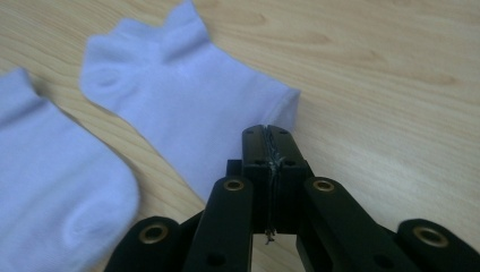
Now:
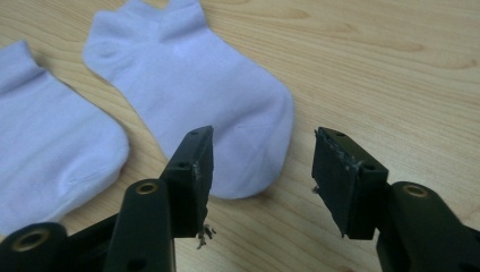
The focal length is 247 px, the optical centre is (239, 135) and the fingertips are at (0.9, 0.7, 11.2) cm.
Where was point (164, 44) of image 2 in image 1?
[168, 65]
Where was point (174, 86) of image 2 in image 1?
[187, 110]
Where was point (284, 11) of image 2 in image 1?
[303, 35]
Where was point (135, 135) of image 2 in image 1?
[145, 176]
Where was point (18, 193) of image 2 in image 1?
[20, 245]
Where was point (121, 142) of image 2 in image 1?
[130, 187]
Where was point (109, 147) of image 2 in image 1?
[117, 192]
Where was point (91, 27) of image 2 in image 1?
[85, 54]
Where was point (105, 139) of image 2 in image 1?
[113, 182]
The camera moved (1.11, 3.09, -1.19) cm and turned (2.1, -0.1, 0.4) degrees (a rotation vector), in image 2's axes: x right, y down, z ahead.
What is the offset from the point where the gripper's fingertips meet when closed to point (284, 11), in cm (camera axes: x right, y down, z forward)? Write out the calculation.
Same point in image 1: (303, 35)
Lens distortion: small
Corrected for the turn = (303, 35) rotated by (-2.1, 0.1, -0.4) degrees = (302, 45)
Parallax in y = 45 − 11 = 34 px
Pixels from centre = 45 − 135 = -90 px
Depth = (focal length × move down − pixels from centre × move ahead) ÷ parallax = (247 × 3.09 − (-90) × (-1.19)) ÷ 34 = (763.23 − 107.1) ÷ 34 = 656.13 ÷ 34 = 19.3 cm
Right of the camera = (x − centre x) × depth ÷ focal length = (284 − 239) × 19.3 ÷ 247 = 3.5 cm
Down from the camera = (y − centre y) × depth ÷ focal length = (11 − 135) × 19.3 ÷ 247 = -9.7 cm
Offset = (right, down, depth) − fingertips = (3.5, -9.7, 19.3) − (0.9, 0.7, 11.2) = (2.6, -10.4, 8.1) cm
Between the fingers? no
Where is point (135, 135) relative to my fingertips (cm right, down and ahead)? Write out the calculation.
Same point in image 1: (145, 176)
Lens distortion: small
Corrected for the turn = (145, 176) rotated by (-2.1, 0.1, -0.4) degrees = (145, 186)
Parallax in y = 186 − 135 = 51 px
Pixels from centre = 186 − 135 = 51 px
Depth = (focal length × move down − pixels from centre × move ahead) ÷ parallax = (247 × 3.09 − 51 × (-1.19)) ÷ 51 = (763.23 − (-60.69)) ÷ 51 = 823.92 ÷ 51 = 16.2 cm
Right of the camera = (x − centre x) × depth ÷ focal length = (135 − 239) × 16.2 ÷ 247 = -6.8 cm
Down from the camera = (y − centre y) × depth ÷ focal length = (135 − 135) × 16.2 ÷ 247 = 0.0 cm
Offset = (right, down, depth) − fingertips = (-6.8, 0.0, 16.2) − (0.9, 0.7, 11.2) = (-7.7, -0.7, 5.0) cm
Between the fingers? no
